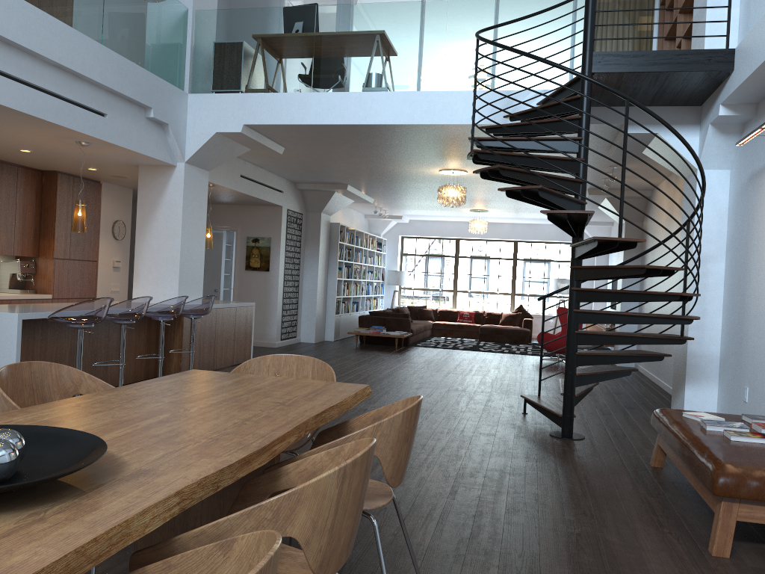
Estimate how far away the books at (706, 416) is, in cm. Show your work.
Edges: (682, 416), (722, 417)
Real span ≈ 26.8 cm
Apparent span = √((722 - 682)² + (417 - 416)²) = 40 px
Focal length ≈ 660 px
Distance from the camera = focal length × real span / apparent span = 660 × 26.8 / 40 = 442.2 cm
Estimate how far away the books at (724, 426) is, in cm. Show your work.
Edges: (700, 424), (749, 427)
Real span ≈ 30.5 cm
Apparent span = √((749 - 700)² + (427 - 424)²) = 49 px
Distance from the camera = focal length × real span / apparent span = 660 × 30.5 / 49 = 410.8 cm
